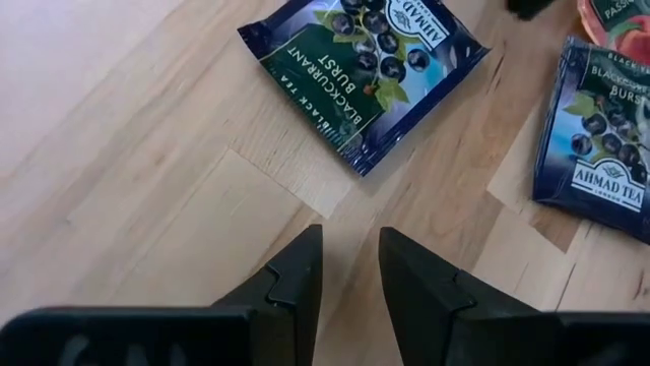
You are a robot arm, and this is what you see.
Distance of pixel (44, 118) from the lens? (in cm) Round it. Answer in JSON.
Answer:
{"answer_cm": 10}
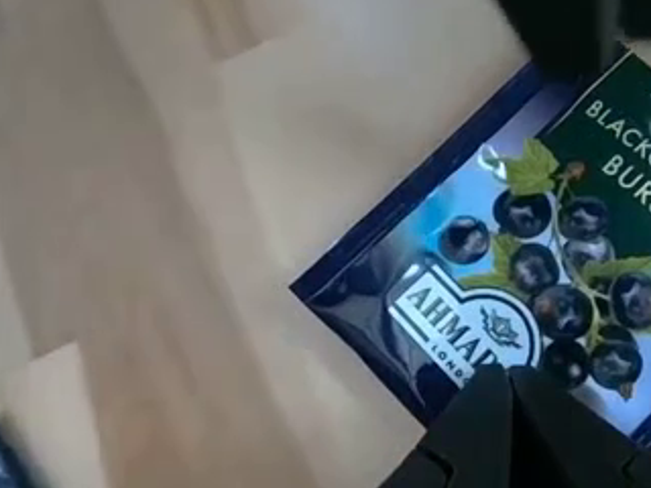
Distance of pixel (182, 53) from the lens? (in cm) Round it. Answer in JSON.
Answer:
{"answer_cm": 15}
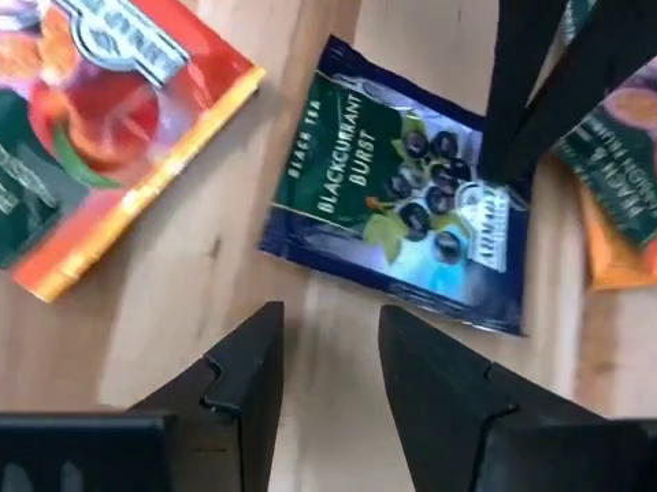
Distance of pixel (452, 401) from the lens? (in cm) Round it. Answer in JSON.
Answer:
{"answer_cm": 7}
